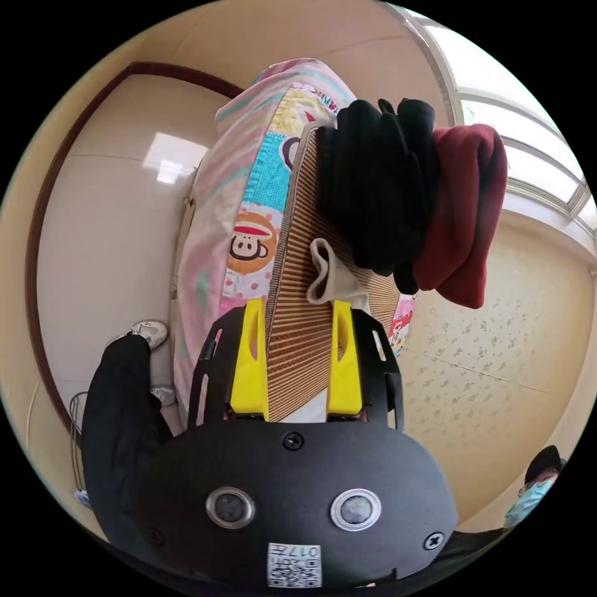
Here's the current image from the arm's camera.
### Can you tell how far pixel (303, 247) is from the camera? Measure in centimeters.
22.7 cm from the camera.

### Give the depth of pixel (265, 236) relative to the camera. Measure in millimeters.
185 mm from the camera.

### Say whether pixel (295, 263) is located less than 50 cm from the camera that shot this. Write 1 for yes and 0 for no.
1

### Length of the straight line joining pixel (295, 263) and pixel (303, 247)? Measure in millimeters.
Somewhere around 26 mm.

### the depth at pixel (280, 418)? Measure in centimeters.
Looks like 28.1 cm.

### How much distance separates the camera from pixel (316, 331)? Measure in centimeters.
30.8 cm, roughly.

